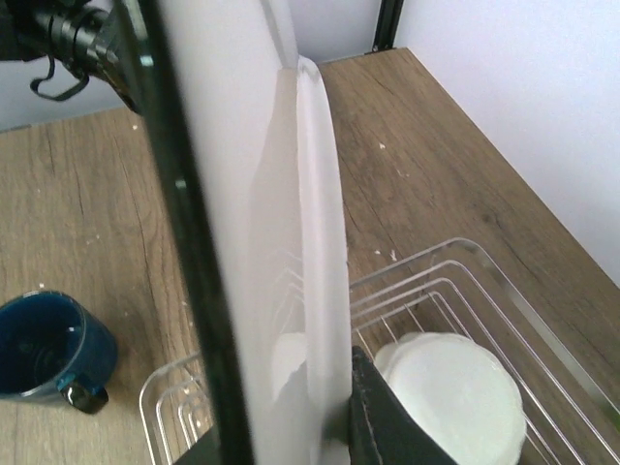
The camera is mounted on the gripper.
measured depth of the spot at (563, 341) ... 0.414 m
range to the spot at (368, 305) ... 0.427 m
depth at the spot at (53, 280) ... 0.429 m
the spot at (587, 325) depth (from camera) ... 0.425 m
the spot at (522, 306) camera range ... 0.434 m
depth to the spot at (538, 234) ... 0.488 m
